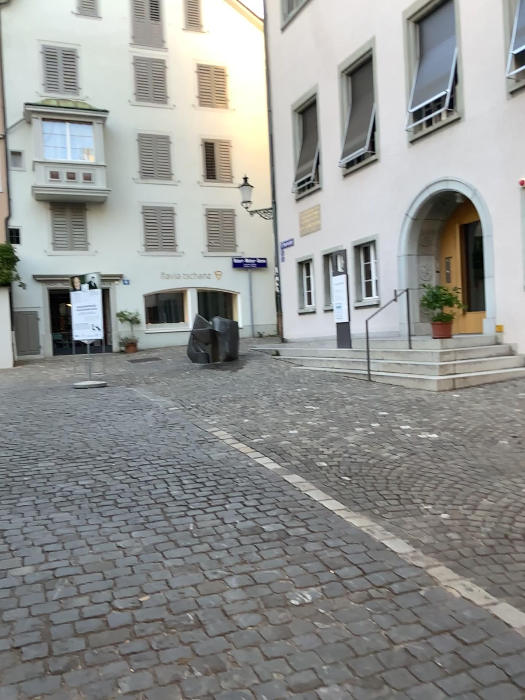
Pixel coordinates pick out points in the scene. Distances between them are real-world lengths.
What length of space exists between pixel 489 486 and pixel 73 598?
9.89ft

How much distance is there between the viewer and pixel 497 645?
245 cm

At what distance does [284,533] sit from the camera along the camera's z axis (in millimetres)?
3621

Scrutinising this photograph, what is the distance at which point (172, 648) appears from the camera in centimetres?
241

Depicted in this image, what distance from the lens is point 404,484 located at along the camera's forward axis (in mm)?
4480

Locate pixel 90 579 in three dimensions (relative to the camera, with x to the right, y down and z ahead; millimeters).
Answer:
(-886, 1229, 3010)

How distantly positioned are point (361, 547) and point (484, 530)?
83cm

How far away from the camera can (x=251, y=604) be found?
2.76 meters

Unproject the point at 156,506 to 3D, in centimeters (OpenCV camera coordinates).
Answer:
(-74, 115, 409)

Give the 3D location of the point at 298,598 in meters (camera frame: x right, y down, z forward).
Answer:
(0.18, 1.24, 2.82)

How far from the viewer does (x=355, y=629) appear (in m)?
2.57

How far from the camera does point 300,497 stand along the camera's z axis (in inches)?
170

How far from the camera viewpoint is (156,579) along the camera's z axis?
9.84 ft

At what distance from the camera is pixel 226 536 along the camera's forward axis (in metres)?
3.56
